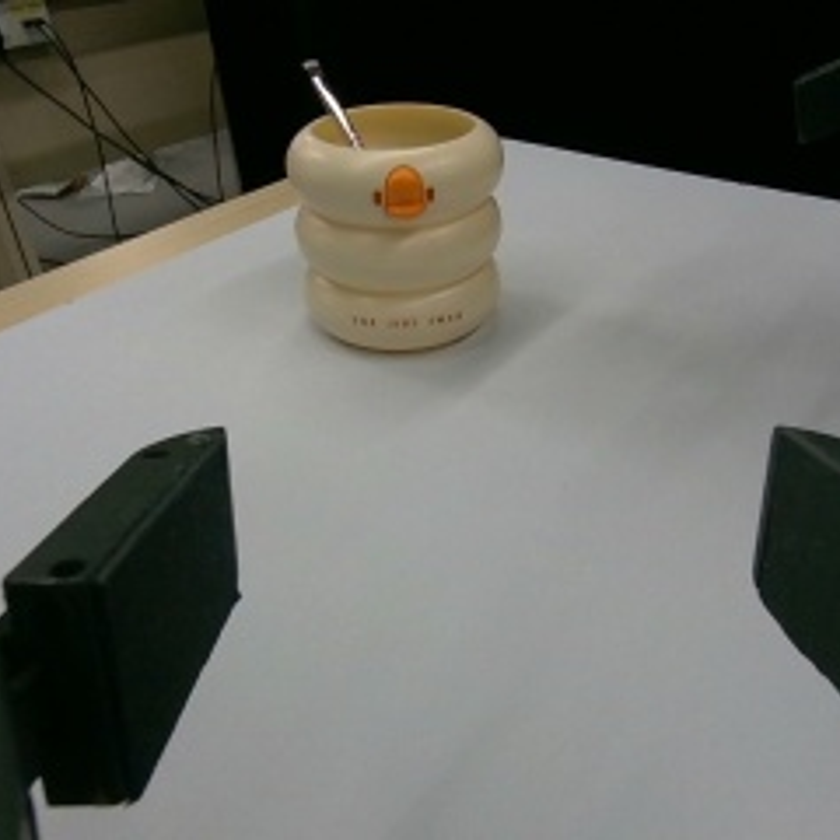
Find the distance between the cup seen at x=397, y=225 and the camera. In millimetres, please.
about 333 mm
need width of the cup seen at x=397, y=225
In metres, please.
about 0.096 m
